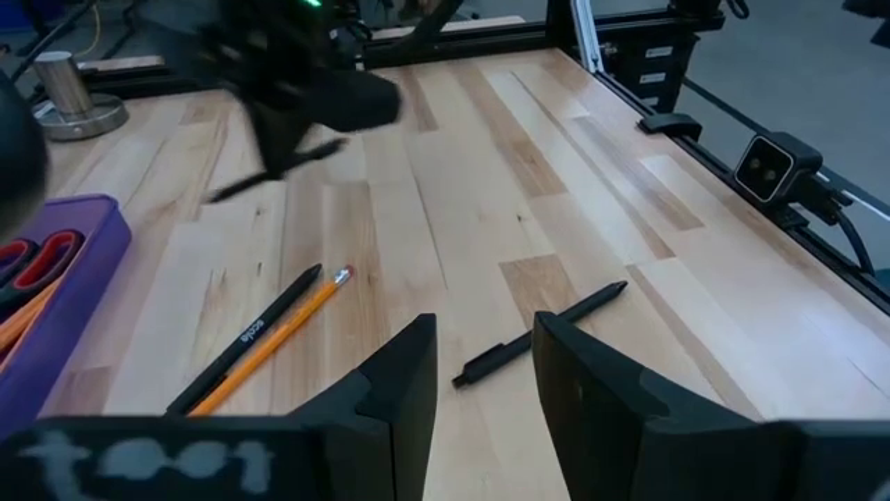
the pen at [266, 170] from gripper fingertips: 0.309 metres
